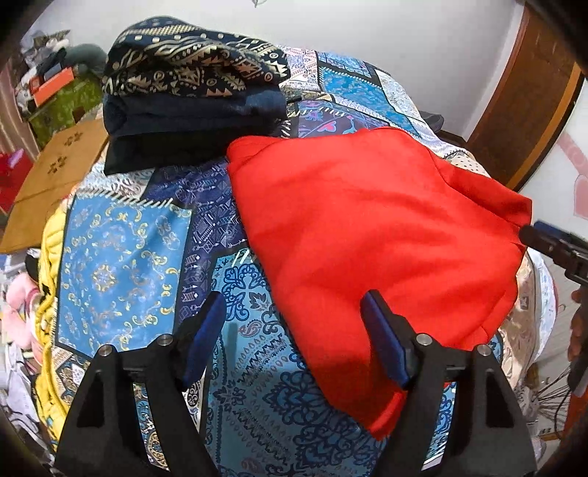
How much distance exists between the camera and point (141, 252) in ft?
0.67

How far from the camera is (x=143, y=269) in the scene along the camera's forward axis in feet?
0.66

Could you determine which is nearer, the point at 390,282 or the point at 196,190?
the point at 390,282

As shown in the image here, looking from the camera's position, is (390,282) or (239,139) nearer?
(390,282)

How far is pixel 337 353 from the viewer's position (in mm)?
109

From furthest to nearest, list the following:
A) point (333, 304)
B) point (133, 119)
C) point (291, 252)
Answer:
point (133, 119)
point (291, 252)
point (333, 304)

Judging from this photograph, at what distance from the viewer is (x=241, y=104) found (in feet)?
0.73

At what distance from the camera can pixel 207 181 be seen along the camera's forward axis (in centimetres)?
26.5

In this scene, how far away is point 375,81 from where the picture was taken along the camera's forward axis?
574mm

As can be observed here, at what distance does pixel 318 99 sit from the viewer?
36.0 centimetres

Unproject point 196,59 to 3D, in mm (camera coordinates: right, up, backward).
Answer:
(-96, 173, -155)

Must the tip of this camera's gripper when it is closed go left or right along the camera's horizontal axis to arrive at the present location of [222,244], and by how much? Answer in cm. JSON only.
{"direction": "left", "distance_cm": 7.1}

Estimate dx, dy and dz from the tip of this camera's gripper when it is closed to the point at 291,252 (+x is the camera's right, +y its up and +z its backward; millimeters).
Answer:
(-1, 24, -16)

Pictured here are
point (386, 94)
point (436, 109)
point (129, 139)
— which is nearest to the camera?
point (129, 139)

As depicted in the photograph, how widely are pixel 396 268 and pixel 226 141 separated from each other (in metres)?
0.25

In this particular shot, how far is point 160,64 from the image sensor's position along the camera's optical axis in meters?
0.14

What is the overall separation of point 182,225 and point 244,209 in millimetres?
107

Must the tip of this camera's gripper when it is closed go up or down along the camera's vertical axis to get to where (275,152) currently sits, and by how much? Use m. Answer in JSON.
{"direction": "up", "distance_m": 0.111}

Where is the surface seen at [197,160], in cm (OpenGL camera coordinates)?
(-13.4, 10.5, -27.9)

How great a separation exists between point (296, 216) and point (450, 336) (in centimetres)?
13.3

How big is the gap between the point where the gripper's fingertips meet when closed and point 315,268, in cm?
2.1

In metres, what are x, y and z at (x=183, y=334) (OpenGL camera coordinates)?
(-0.043, -0.038, -0.075)

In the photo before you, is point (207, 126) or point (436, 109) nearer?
point (207, 126)

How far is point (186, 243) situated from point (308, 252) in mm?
156

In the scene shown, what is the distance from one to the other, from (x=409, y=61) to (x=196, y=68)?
5.504 feet

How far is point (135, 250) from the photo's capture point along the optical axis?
0.20 meters

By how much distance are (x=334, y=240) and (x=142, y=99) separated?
246mm
